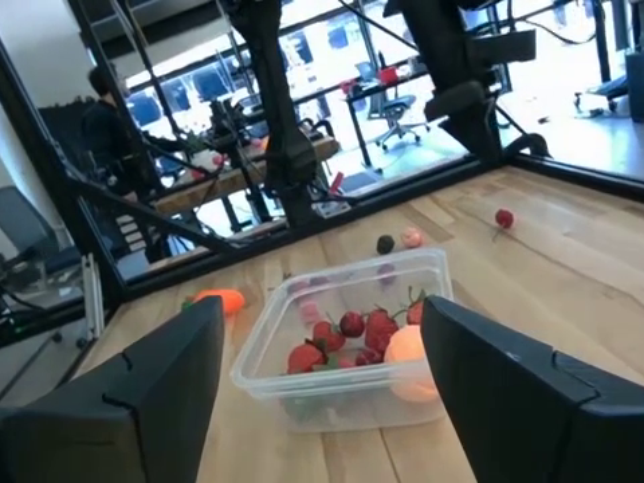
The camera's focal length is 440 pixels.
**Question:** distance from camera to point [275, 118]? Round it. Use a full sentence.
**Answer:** Measured from the camera, point [275, 118] is 70 cm away.

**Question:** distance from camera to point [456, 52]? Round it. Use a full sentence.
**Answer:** Measured from the camera, point [456, 52] is 47 cm away.

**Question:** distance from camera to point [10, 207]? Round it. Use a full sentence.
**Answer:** Measured from the camera, point [10, 207] is 280 cm away.

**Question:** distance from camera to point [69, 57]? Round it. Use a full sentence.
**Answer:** Measured from the camera, point [69, 57] is 334 cm away.

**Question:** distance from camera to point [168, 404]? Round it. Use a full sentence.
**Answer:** Measured from the camera, point [168, 404] is 7 cm away.

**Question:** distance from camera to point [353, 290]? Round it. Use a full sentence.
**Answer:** Measured from the camera, point [353, 290] is 44 cm away.

